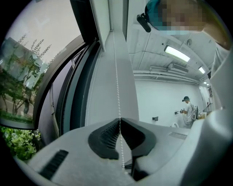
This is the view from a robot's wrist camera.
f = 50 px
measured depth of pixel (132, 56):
143.5 cm
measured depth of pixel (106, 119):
20.4 cm
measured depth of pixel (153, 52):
121.0 cm
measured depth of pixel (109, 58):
32.9 cm
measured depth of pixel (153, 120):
146.9 cm
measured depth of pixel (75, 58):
27.7 cm
